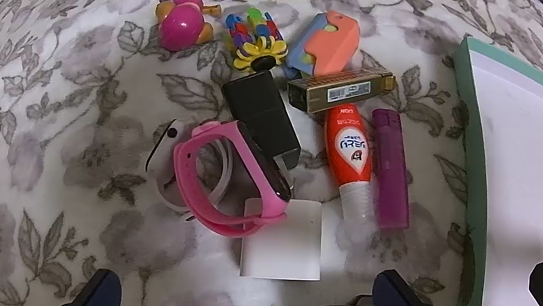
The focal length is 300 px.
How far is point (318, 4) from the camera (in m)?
0.226
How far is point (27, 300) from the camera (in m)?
0.174
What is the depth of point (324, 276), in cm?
16.6
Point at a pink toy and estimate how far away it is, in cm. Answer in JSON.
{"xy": [182, 26], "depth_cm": 19.4}
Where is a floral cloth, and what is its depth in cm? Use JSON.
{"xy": [18, 187], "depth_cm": 20.1}
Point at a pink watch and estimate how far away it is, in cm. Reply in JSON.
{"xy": [269, 180], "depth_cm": 12.9}
